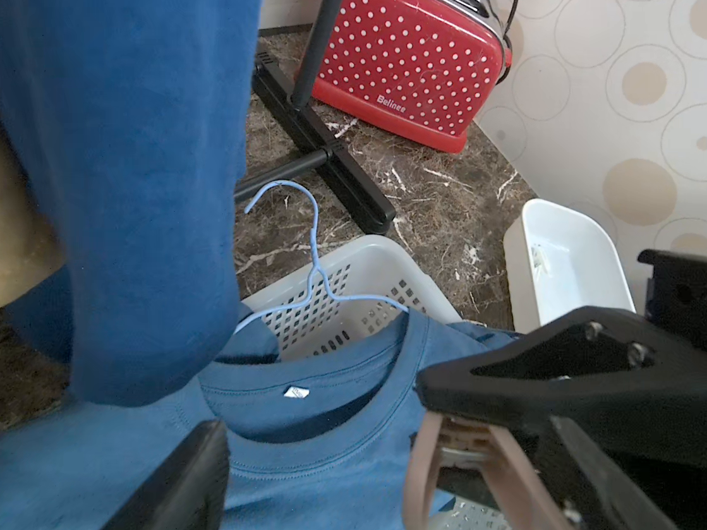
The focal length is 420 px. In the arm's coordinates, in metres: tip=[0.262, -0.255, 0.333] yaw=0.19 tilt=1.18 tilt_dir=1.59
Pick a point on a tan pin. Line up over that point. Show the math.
Tan pin: pixel (428, 472)
Where the gripper would land: (237, 523)
Offset right in the picture ≈ 0.019 m
Offset up in the picture ≈ -0.002 m
Picture right, in the arm's axes = (cos(yaw), sin(yaw)) = (cos(0.19), sin(0.19)) = (0.982, 0.189)
Picture up, in the arm's axes = (-sin(yaw), cos(yaw)) = (-0.189, 0.982)
Move = offset right * picture right + offset up * picture up = 0.019 * (0.982, 0.189) + (-0.002) * (-0.189, 0.982) = (0.019, 0.002) m
Target = tip + move = (0.262, -0.255) + (0.019, 0.002) = (0.281, -0.253) m
Length of the move = sqrt(0.019^2 + 0.002^2) = 0.019 m
Lined up before the move (within 0.02 m)? 0.019 < 0.02, so yes
